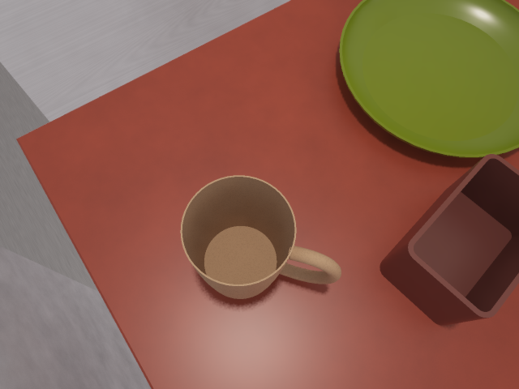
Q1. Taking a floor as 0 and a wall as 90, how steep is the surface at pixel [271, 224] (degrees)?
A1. 86

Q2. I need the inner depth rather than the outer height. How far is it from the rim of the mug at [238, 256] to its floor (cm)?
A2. 9.4

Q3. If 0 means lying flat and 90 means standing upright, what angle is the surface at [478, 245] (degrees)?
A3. 0

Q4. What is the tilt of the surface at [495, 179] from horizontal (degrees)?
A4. 90

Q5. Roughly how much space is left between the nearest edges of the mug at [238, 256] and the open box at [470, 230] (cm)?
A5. 4.9

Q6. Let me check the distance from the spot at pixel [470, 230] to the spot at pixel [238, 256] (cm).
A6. 20.8

